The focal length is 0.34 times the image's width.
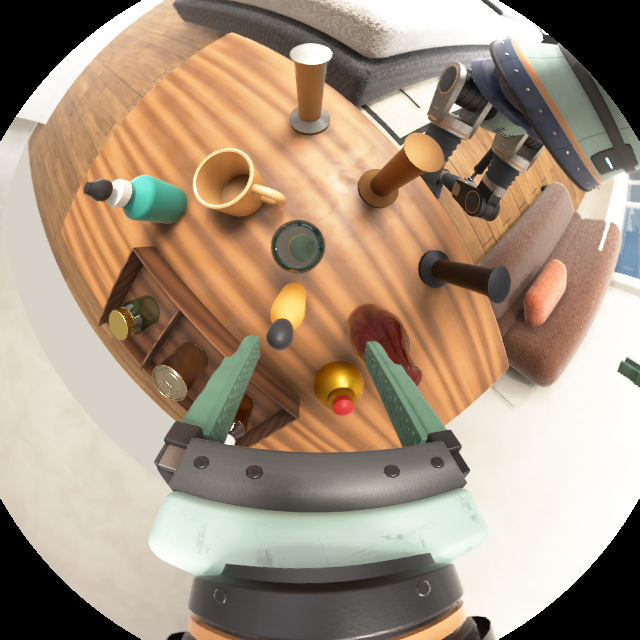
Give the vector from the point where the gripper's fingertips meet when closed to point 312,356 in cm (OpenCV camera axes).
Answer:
(-0.6, 3.6, 18.0)

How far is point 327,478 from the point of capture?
0.047 metres

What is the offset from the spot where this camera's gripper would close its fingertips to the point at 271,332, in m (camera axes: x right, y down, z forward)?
(-0.030, -0.013, -0.010)

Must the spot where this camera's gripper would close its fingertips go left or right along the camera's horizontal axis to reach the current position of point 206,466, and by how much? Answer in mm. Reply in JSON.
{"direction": "left", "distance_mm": 25}

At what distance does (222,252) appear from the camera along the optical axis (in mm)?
289

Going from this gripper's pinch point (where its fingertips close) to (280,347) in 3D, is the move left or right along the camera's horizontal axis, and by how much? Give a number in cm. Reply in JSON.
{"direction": "left", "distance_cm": 2.3}

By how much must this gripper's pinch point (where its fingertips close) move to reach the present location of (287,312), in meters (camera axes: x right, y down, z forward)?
(-0.024, -0.029, 0.030)

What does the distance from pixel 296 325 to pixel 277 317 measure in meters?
0.022

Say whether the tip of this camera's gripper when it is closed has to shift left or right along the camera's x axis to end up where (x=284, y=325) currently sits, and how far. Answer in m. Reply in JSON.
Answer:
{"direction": "left", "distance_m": 0.021}

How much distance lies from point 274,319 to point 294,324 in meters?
0.019

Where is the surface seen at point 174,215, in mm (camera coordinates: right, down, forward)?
(-209, -150, 244)

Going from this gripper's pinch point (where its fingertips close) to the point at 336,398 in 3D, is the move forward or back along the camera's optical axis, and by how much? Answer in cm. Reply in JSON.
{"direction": "forward", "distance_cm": 13.6}

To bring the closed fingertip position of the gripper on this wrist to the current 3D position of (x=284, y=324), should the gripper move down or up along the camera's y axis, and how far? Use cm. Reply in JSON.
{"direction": "up", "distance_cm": 1.9}

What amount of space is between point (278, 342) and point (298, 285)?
0.506 ft

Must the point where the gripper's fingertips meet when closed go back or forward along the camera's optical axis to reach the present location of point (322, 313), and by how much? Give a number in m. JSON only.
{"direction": "forward", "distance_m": 0.159}

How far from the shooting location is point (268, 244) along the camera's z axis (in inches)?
11.43

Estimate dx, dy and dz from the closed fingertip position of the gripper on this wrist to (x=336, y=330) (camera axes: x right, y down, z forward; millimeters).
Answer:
(31, -6, 168)

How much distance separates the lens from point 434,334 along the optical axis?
346mm

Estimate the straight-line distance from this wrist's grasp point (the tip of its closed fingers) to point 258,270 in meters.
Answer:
0.183

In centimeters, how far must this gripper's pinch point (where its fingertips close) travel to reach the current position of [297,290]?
11.2
